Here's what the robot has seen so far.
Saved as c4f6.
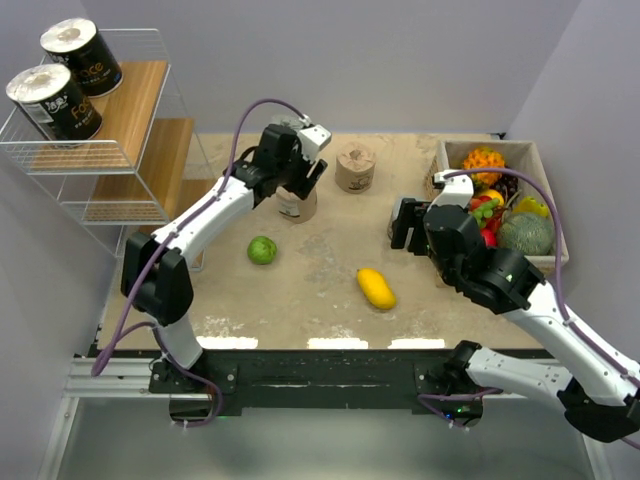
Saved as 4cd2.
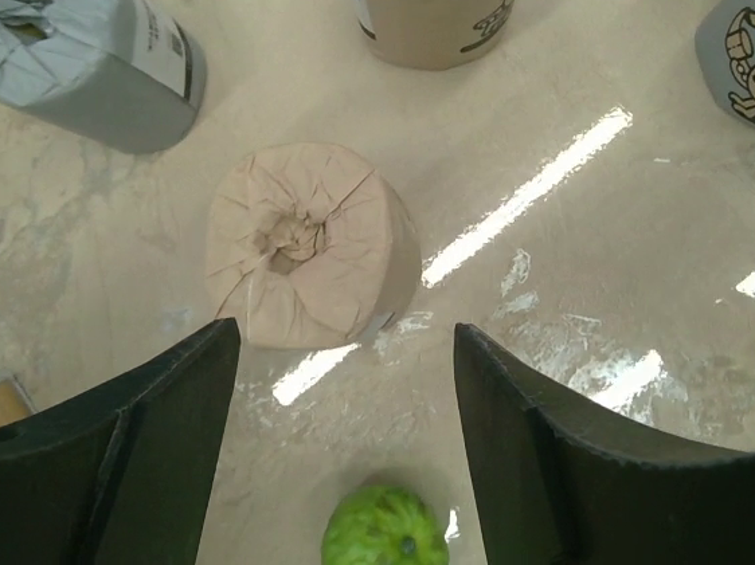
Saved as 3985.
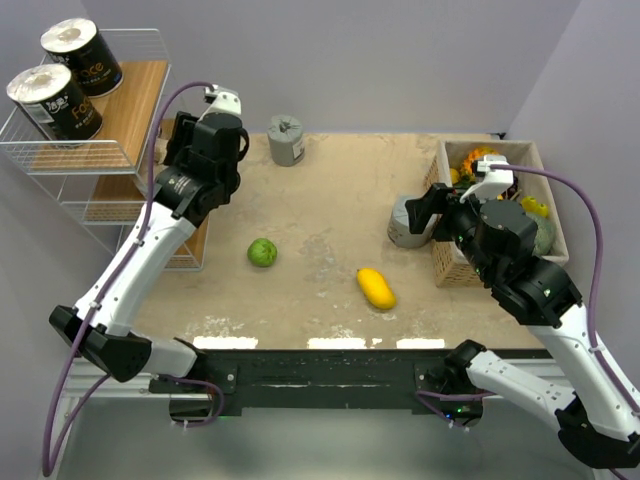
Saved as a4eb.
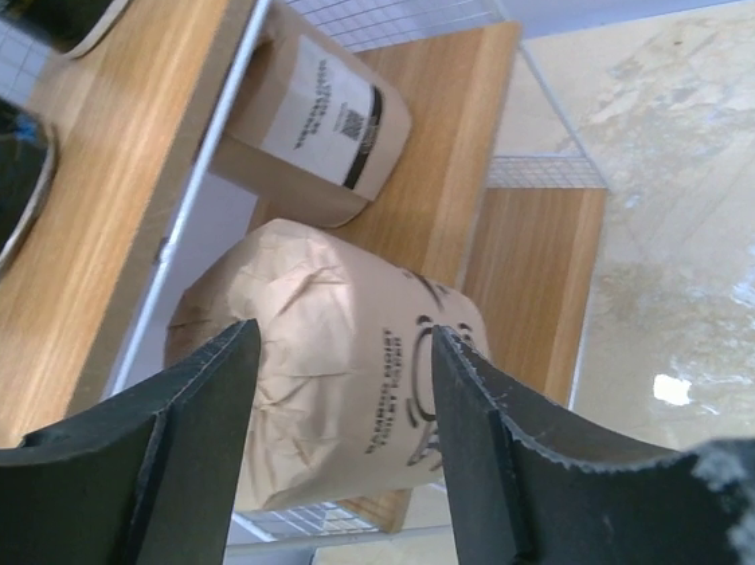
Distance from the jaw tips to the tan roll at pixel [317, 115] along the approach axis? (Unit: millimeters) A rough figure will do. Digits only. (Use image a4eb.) 147
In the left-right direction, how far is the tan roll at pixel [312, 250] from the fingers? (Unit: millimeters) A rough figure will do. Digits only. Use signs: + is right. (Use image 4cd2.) -20
